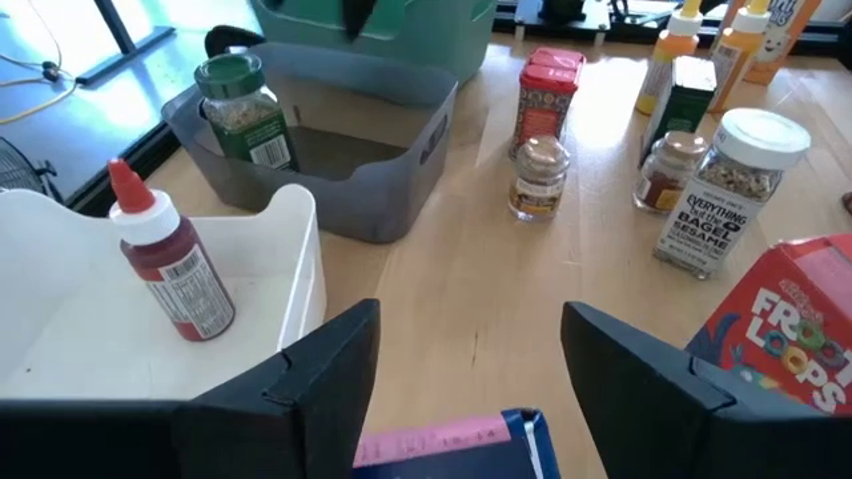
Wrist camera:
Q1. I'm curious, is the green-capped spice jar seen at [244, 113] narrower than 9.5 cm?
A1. yes

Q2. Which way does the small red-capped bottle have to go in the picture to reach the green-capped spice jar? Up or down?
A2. up

